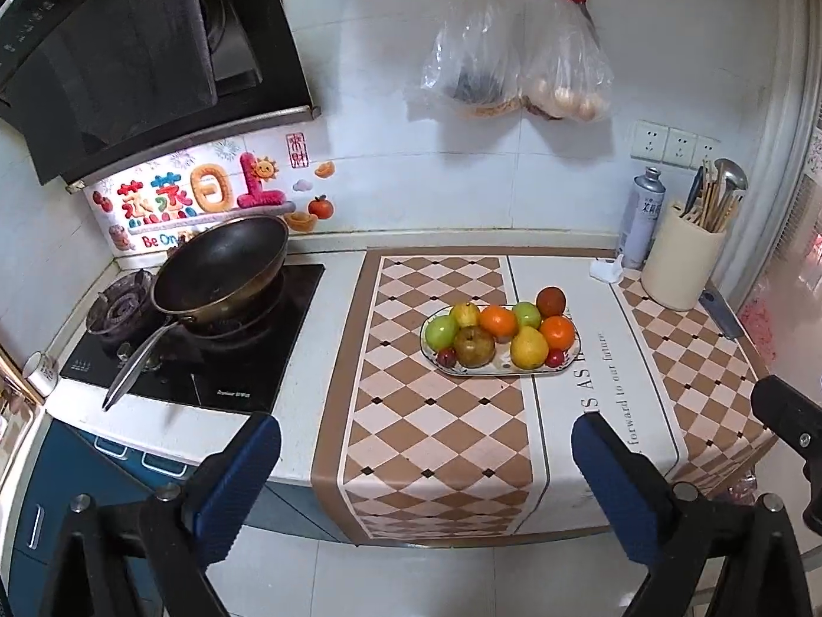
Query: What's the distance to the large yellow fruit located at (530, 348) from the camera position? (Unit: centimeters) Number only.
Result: 54
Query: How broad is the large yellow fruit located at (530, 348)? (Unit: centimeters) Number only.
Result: 6
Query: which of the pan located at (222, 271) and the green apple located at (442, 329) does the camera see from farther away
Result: pan
